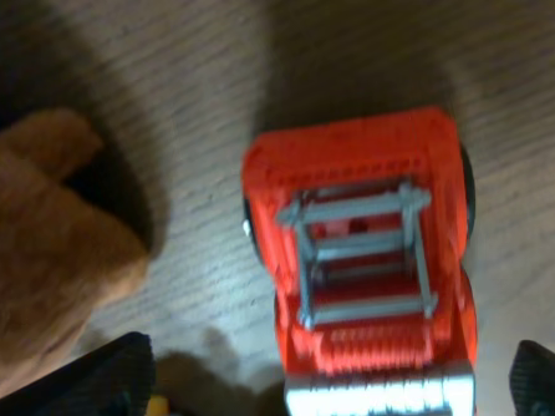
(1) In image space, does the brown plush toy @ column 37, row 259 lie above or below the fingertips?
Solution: Above
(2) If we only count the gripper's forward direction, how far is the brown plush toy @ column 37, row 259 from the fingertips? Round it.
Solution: 0.02 m
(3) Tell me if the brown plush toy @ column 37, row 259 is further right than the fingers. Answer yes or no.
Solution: No
